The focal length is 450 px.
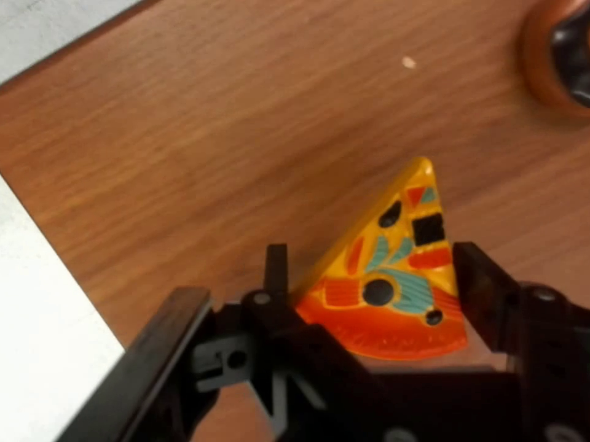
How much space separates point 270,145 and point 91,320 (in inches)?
39.05

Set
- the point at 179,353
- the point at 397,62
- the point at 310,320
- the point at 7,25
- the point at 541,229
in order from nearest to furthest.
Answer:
1. the point at 179,353
2. the point at 310,320
3. the point at 397,62
4. the point at 541,229
5. the point at 7,25

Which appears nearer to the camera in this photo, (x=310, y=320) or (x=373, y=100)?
(x=310, y=320)

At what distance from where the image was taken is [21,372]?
108.9 centimetres

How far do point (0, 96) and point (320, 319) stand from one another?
6.84 inches

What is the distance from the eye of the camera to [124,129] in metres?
0.21

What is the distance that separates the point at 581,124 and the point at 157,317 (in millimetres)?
205

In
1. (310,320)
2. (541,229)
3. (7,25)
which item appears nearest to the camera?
(310,320)

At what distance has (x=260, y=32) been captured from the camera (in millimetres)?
193

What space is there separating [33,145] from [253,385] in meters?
0.16

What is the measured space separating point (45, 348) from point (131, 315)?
3.311 ft

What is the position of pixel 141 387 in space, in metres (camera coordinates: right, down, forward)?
(-0.030, 0.033, 0.089)

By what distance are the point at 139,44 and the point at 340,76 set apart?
8.8cm

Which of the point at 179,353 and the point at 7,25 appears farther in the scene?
the point at 7,25

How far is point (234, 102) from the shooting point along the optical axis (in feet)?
0.67

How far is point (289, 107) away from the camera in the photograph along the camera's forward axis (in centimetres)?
20.3

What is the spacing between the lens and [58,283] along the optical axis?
3.333 ft

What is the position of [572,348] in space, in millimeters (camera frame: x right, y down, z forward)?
(57, 26, 93)

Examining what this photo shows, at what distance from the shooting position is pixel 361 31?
0.19m

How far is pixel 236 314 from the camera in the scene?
0.12 metres

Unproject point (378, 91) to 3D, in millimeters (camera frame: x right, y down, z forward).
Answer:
(37, -58, 201)

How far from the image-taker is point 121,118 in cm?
20.4

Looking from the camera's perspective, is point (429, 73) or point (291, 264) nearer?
point (429, 73)
